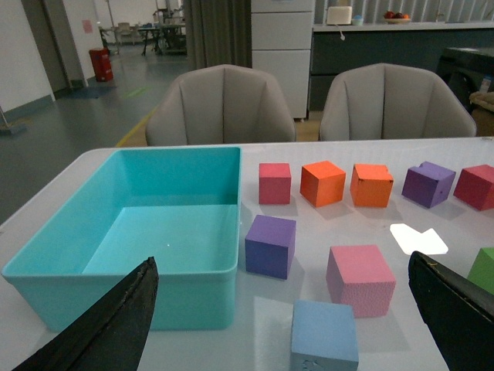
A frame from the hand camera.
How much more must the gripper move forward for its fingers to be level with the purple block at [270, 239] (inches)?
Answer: roughly 9.5 inches
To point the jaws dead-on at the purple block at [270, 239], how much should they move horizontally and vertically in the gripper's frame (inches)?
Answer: right: 0.9 inches and down: 7.4 inches
